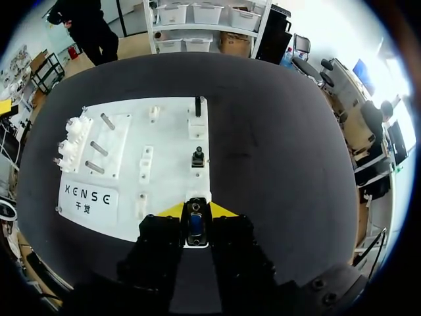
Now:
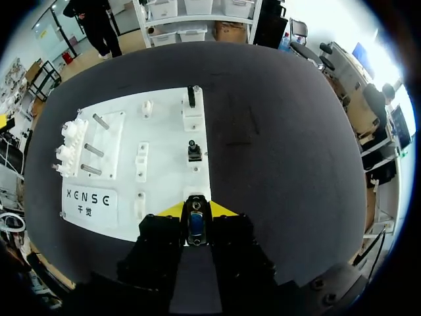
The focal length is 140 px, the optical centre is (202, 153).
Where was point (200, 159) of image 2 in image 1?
[203, 166]
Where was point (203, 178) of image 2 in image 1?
[204, 184]
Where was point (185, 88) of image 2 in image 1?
[193, 98]
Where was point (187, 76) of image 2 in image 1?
[193, 86]
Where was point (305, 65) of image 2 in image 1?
[305, 82]
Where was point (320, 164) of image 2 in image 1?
[313, 176]
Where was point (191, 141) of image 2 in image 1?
[198, 148]
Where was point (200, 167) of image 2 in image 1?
[201, 173]
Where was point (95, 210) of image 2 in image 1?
[94, 207]
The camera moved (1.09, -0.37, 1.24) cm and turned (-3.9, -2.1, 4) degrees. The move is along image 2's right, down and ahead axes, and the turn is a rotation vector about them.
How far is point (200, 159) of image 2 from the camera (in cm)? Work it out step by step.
Match in image 1: (203, 166)
Lens distortion: small
Without the rotation = (203, 166) rotated by (3.9, 2.1, -4) degrees = (209, 156)
Parallax in x = 209 − 200 = 9 px, too small to triangulate
Depth by eye ≈ 17.3 cm
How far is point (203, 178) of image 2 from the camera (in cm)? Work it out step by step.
Match in image 1: (204, 184)
Lens distortion: small
Without the rotation = (204, 184) rotated by (3.9, 2.1, -4) degrees = (211, 174)
Parallax in x = 211 − 203 = 8 px, too small to triangulate
Depth by eye ≈ 18.1 cm
